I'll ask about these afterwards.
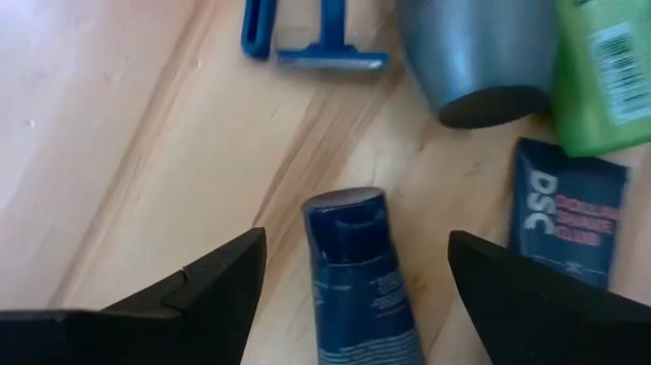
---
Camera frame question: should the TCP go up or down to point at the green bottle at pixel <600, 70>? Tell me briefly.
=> Up, in the image.
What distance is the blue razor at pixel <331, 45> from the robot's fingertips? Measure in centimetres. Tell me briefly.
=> Estimated at 6.8 cm.
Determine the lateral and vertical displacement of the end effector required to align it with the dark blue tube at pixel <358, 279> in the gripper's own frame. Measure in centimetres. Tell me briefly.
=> Roughly 0.1 cm to the left and 0.8 cm down.
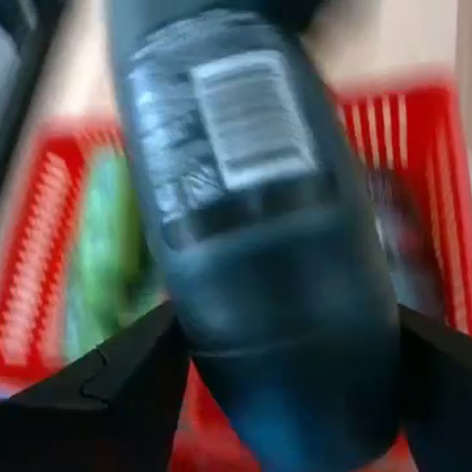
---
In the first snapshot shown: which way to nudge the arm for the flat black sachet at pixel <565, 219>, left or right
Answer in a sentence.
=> That's right.
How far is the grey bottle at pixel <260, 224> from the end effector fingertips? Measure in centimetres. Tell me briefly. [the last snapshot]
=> Roughly 4.1 cm.
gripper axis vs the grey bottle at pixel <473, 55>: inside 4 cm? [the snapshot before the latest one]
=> nope
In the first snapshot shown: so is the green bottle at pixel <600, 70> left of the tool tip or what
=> nope
